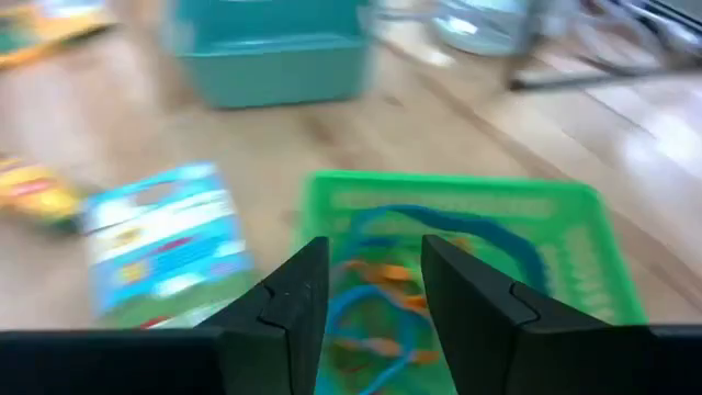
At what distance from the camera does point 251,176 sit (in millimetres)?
254

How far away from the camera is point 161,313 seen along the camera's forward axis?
177 millimetres

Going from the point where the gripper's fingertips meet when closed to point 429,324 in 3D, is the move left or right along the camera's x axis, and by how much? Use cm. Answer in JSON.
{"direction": "right", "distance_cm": 3.1}

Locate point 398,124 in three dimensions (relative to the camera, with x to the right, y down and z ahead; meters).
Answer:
(0.040, -0.055, 0.283)

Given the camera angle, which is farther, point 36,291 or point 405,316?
point 36,291

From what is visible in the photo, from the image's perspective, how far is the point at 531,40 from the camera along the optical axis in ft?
1.109

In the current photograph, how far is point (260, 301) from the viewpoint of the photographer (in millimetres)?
65

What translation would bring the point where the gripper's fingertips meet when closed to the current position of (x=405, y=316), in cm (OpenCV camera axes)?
(1.9, 4.4, 7.5)

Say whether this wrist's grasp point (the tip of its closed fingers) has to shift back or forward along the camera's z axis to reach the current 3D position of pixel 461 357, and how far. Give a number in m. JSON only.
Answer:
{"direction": "back", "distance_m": 0.030}

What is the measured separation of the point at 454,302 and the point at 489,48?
30.7 cm

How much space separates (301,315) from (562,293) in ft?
0.598

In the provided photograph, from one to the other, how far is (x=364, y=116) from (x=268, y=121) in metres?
0.077

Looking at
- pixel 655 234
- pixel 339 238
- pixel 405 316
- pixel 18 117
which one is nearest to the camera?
pixel 405 316

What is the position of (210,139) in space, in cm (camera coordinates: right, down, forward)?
(-10.5, -4.1, 27.0)

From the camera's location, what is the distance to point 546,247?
20.8 centimetres

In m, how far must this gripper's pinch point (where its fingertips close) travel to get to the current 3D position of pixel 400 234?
0.107

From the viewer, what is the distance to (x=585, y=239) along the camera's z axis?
0.182 meters

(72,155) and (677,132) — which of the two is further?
(677,132)

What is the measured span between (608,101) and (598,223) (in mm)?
185

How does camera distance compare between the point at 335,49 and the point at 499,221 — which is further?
the point at 335,49

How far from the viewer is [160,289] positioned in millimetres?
183

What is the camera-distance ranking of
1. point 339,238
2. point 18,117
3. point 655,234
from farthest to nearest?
1. point 18,117
2. point 655,234
3. point 339,238

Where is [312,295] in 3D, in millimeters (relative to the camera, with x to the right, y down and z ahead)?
(-7, 21, 75)

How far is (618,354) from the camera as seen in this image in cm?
4.0

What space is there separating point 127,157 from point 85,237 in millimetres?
65

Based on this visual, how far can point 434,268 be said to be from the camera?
0.309 ft

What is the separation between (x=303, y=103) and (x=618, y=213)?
0.806 ft
